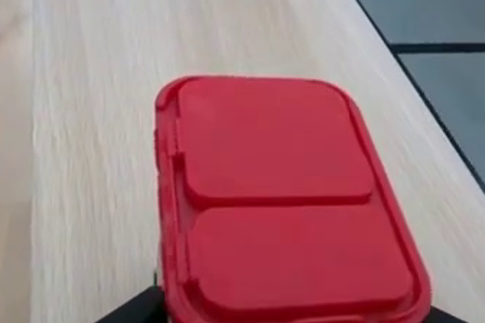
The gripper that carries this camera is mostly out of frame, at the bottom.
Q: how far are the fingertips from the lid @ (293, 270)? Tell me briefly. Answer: 1.4 inches in a straight line.
